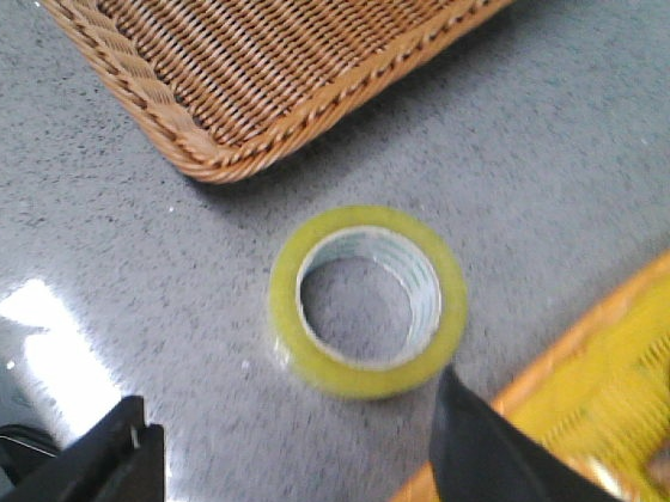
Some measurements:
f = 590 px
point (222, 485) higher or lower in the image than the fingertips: lower
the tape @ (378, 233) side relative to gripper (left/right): right
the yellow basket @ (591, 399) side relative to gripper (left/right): right
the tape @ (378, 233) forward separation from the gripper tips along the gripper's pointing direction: 23 centimetres
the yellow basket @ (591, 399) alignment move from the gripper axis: 18 centimetres to the right, 13 centimetres down
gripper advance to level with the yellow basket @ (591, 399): 21 centimetres
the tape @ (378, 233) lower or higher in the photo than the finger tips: higher
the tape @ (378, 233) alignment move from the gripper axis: 5 centimetres to the right, 3 centimetres down
